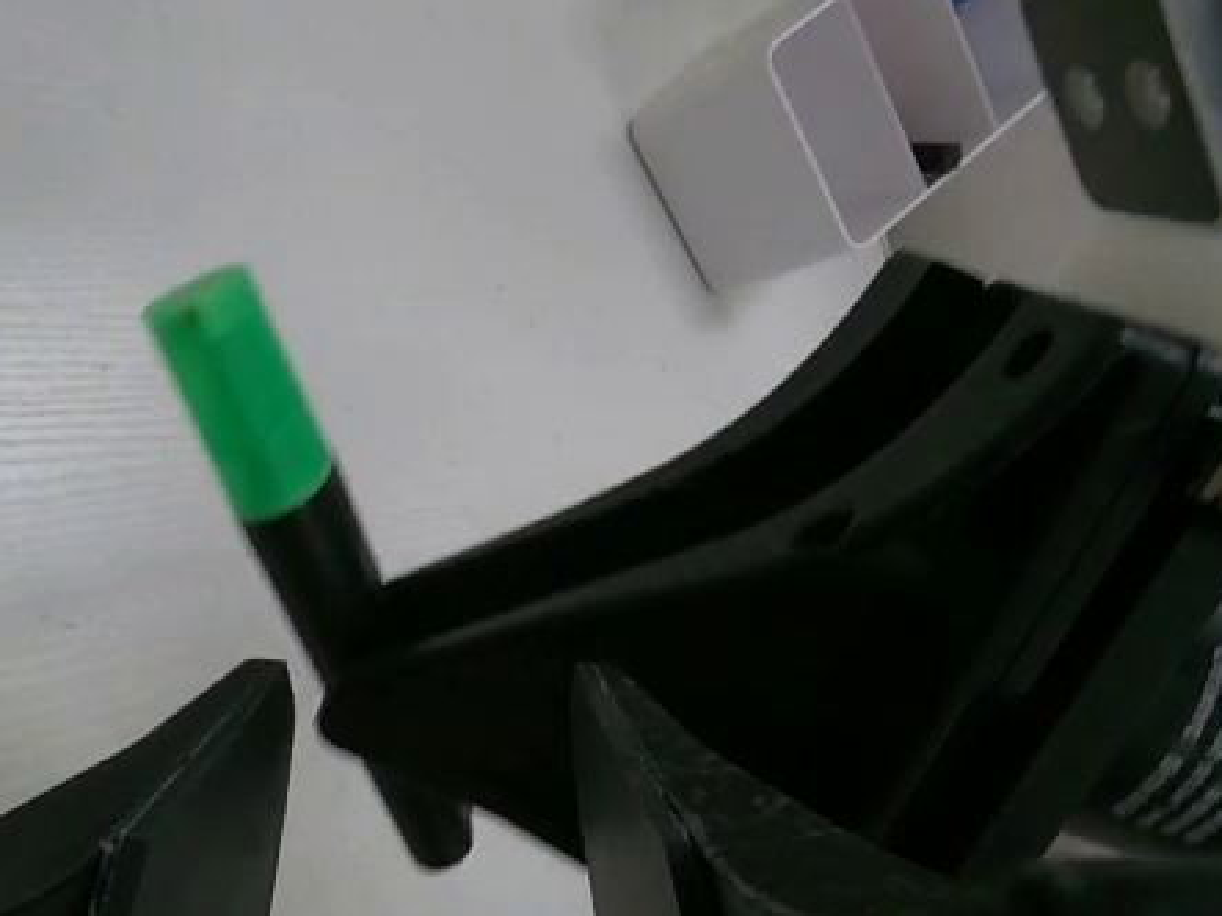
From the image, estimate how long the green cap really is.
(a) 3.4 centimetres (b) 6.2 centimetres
a
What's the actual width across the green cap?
1.5 centimetres
